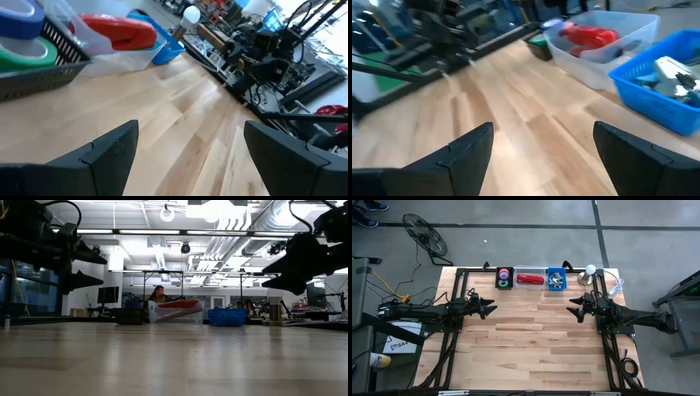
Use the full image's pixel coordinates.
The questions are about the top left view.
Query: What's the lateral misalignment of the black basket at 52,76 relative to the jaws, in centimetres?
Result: Left: 16 cm.
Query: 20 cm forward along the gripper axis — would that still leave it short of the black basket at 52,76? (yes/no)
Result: No.
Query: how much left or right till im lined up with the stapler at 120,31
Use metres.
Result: Left: 0.11 m.
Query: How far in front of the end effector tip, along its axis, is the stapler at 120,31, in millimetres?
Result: 253 mm.
